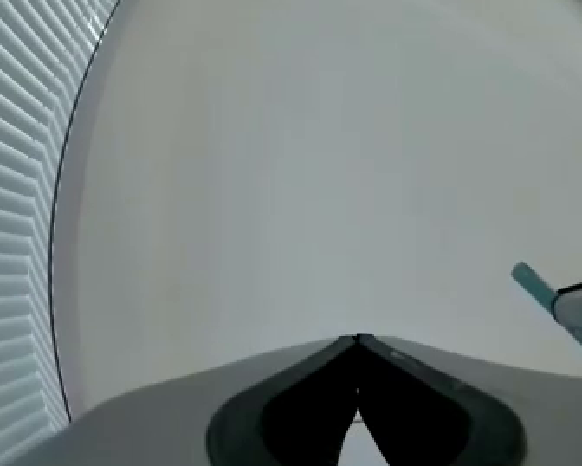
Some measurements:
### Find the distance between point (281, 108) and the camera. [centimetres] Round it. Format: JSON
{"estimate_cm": 57}

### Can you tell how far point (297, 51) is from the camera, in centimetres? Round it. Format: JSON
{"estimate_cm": 58}

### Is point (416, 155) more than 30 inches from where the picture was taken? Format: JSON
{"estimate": false}

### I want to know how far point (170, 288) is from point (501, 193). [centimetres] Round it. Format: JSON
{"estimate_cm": 83}

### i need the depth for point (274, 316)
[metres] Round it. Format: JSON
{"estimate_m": 0.54}

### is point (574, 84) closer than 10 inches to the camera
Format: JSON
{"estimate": false}

